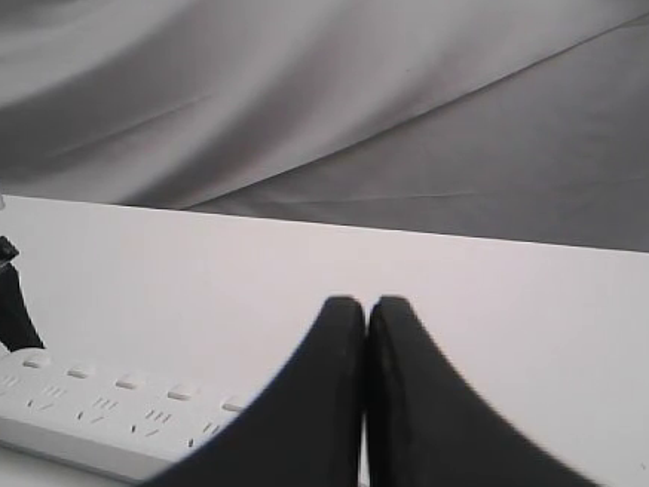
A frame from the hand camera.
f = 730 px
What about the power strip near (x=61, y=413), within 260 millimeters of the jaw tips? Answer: Nope
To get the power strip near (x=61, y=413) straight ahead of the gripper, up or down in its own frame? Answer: Down
